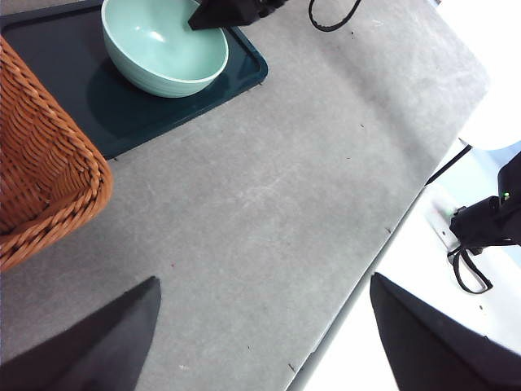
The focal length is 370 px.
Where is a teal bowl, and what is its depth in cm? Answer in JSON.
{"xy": [171, 60], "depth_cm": 41.5}
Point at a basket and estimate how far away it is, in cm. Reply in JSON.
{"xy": [54, 174], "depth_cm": 28.0}
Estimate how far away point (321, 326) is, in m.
0.368
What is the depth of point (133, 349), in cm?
10.2
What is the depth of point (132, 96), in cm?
37.4
